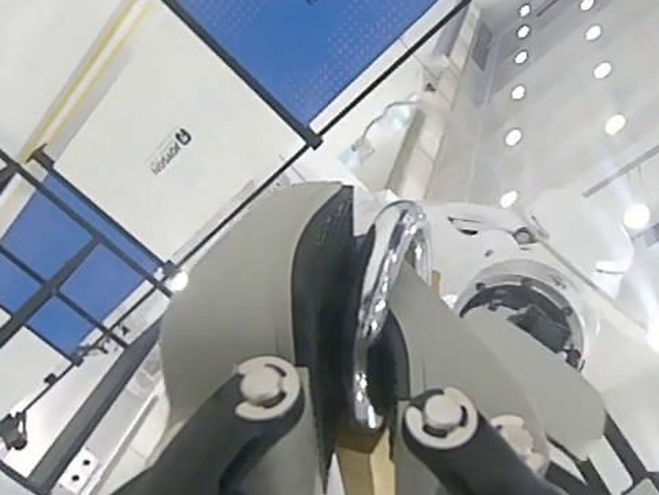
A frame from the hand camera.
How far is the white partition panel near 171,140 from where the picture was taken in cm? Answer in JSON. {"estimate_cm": 381.3}
